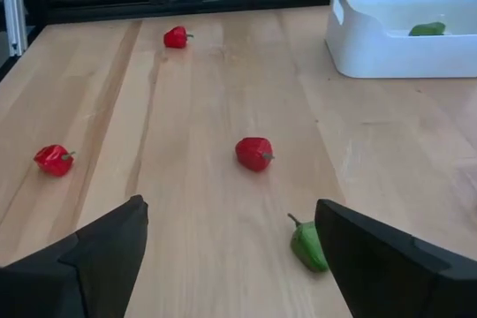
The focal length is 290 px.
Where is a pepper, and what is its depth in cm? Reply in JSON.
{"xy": [53, 158], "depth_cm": 27.4}
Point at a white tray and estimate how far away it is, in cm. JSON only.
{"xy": [375, 51], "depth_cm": 32.8}
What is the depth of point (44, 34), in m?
0.510
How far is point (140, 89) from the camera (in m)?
0.374
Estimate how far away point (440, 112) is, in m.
0.310
